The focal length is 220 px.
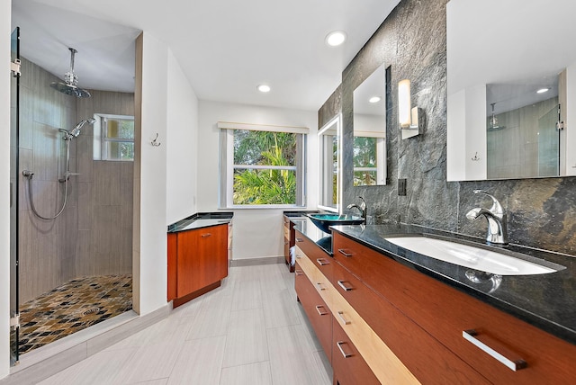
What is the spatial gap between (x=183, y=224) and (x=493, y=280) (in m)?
2.54

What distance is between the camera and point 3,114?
127 cm

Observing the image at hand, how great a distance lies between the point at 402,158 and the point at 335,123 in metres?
1.63

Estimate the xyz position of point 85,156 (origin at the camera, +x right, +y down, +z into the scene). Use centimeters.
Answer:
(-252, -44, 276)

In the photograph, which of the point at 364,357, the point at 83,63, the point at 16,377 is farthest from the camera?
the point at 83,63

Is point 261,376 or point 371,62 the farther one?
point 371,62

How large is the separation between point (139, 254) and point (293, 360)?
4.96ft

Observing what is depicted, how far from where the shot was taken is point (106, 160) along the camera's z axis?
2820 millimetres

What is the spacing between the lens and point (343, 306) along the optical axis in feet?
3.88

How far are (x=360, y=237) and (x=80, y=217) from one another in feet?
11.1

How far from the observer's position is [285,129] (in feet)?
11.8

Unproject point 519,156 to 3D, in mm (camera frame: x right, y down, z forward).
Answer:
(957, -151, 918)

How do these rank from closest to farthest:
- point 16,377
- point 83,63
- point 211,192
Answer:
point 16,377
point 83,63
point 211,192

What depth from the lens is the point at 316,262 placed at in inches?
64.4

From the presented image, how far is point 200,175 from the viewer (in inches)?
133

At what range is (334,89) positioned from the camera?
2.98 metres

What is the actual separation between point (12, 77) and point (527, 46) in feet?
8.76

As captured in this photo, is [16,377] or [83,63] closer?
[16,377]

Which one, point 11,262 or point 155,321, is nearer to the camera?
point 11,262

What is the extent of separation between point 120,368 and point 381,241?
187cm

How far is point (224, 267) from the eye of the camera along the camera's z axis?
270cm

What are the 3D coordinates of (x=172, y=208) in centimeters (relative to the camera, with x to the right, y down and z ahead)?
(-120, 16, 230)

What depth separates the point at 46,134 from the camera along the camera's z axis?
7.79 ft
